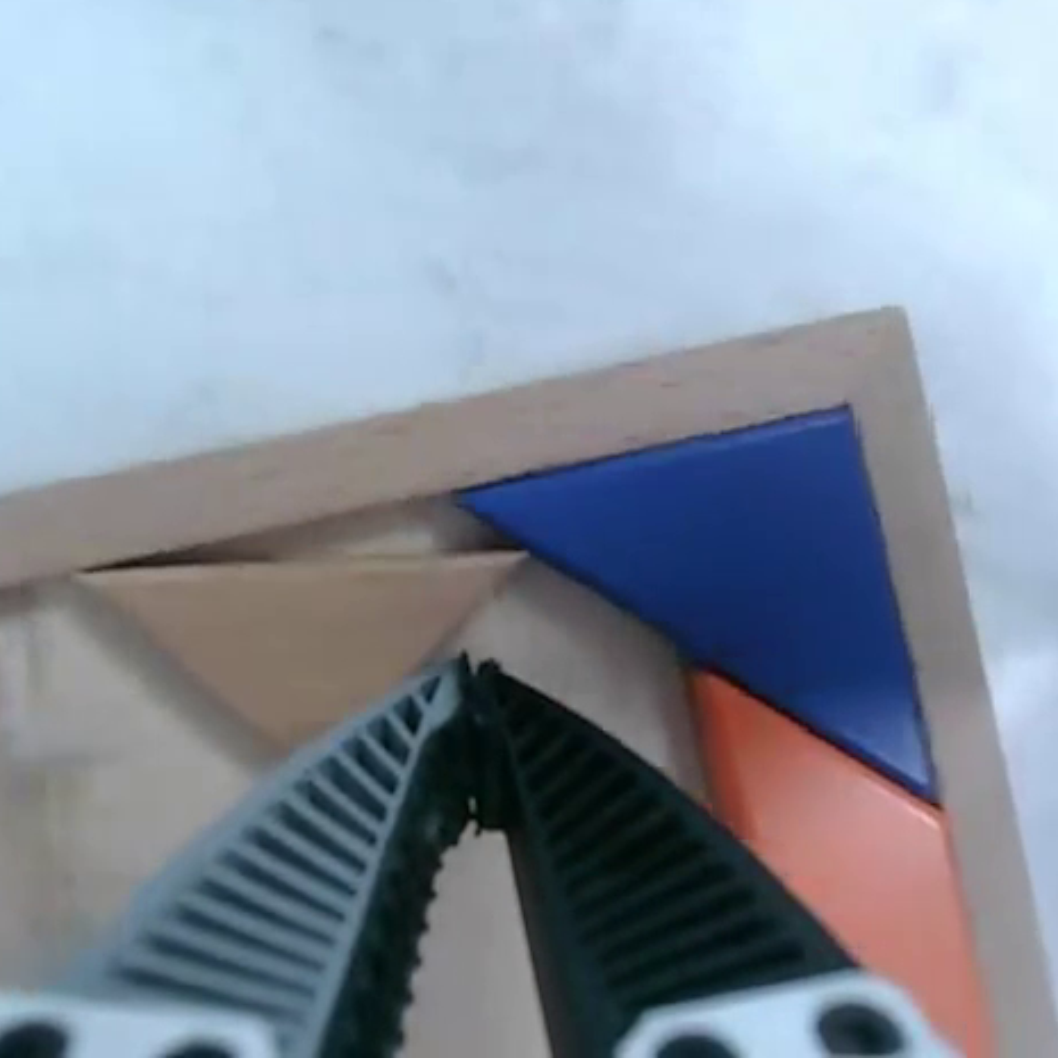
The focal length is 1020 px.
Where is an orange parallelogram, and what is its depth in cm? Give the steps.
Location: (827, 863)
Endpoints: (691, 676), (975, 961)
Apparent size = √((975 − 691)² + (961 − 676)²) = 402 px
Actual size ≈ 4.9 cm
Distance = focal length × actual size ÷ apparent size = 1020 × 4.9 ÷ 402 = 12.4 cm
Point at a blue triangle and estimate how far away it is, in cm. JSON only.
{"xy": [738, 547], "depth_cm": 11.8}
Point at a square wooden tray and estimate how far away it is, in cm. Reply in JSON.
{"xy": [488, 433], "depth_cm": 11.5}
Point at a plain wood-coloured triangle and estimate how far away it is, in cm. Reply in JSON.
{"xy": [290, 626], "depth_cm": 11.4}
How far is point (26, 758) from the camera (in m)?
0.113
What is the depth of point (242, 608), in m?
0.113
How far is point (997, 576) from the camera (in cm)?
13.3
